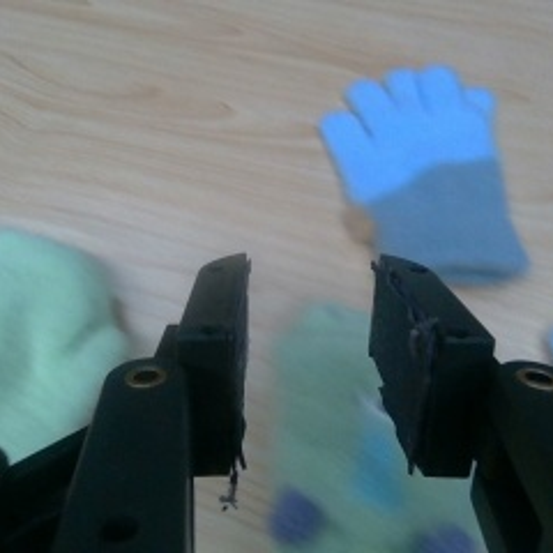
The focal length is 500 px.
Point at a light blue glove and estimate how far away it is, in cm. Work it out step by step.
Location: (411, 144)
Edge pixels: (346, 195), (499, 164)
Span in the image = √((499 − 346)² + (195 − 164)²) = 156 px
Actual span ≈ 7.1 cm
Depth = focal length × actual span / span in the image = 500 × 7.1 / 156 = 22.8 cm
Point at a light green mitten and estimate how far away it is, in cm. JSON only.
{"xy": [24, 344], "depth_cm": 17.2}
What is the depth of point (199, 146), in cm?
24.6
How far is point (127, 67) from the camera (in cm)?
27.6
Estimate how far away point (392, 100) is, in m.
0.251
